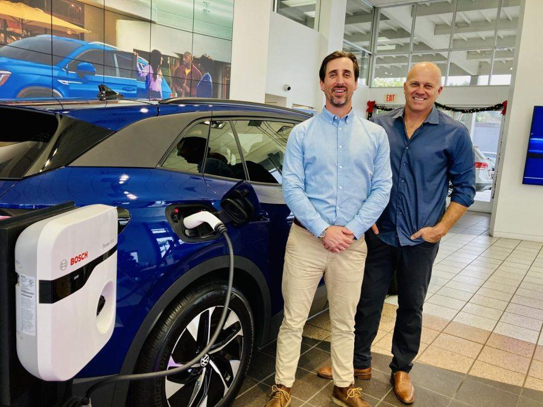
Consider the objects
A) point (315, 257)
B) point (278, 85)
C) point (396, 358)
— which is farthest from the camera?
point (278, 85)

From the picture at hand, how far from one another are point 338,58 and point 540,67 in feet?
22.2

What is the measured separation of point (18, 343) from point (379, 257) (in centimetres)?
183

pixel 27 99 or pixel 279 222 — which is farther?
pixel 279 222

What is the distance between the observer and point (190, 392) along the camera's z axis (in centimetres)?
172

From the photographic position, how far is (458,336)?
10.7ft

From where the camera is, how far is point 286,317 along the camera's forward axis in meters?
2.08

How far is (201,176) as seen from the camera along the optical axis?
1785mm

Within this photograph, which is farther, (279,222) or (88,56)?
(88,56)

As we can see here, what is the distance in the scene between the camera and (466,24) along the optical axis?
40.8 ft

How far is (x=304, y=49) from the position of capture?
10828 millimetres

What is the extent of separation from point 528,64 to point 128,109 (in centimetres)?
763

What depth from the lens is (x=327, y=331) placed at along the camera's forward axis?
3062mm

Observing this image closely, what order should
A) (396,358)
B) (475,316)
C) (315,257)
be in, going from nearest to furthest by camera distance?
1. (315,257)
2. (396,358)
3. (475,316)

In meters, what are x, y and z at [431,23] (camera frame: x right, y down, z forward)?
(4.96, -5.58, 13.18)

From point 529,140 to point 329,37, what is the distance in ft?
19.6

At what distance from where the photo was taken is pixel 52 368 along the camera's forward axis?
0.89 meters

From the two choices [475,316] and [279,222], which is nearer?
[279,222]

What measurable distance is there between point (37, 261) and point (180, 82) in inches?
257

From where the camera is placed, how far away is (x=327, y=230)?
1.91 meters

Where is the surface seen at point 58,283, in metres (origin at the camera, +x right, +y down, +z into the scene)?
(-0.43, 0.16, 0.86)

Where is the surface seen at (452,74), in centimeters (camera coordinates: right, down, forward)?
(522, -372, 1222)

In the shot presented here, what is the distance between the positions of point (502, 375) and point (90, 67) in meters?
5.70
